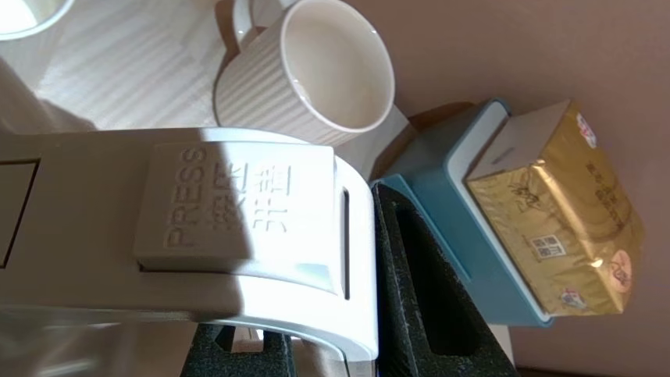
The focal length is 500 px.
<question>What's the range from the camera to the gold packet at (553,208)?</question>
<answer>about 36 cm</answer>
<question>How far back from the lens is the spot at pixel (571,86)?</question>
<answer>about 41 cm</answer>
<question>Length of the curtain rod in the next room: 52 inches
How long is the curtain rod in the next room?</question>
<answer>52 inches</answer>
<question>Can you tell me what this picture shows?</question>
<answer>It's a tilted close-up of a light-coloured appliance with a raised press button, with a white ribbed mug and a gold package in a blue-grey holder behind it, and black gripper parts at the bottom.</answer>
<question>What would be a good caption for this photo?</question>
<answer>A gripper's view of a press-button lid beside a ribbed mug and a gold packet.</answer>
<question>What's the camera depth reading for the spot at pixel (592,49)?</question>
<answer>about 38 cm</answer>
<question>Is the spot at pixel (529,55) more than 20 cm from where the picture was taken? Return a boolean.</question>
<answer>true</answer>
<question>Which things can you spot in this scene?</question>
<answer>A pale appliance with a press button, a white ribbed mug, a gold package, a blue-grey container, black gripper parts and part of another white item in the corner.</answer>
